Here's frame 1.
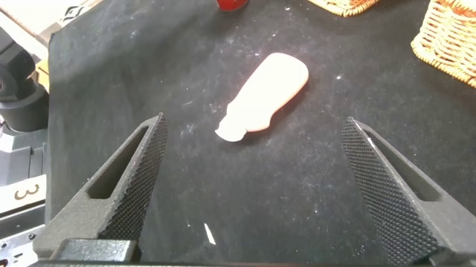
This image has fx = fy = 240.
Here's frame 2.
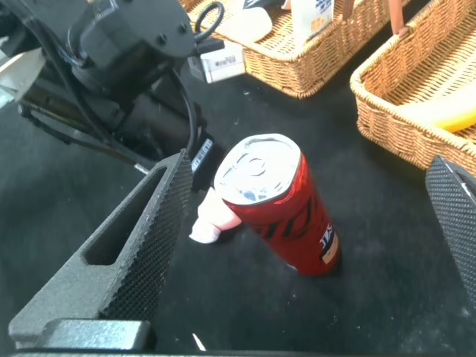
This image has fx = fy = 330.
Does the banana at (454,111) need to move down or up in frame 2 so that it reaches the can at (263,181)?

down

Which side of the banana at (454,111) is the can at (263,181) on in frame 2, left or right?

left

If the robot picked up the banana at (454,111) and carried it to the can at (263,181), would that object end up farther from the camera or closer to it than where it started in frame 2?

closer

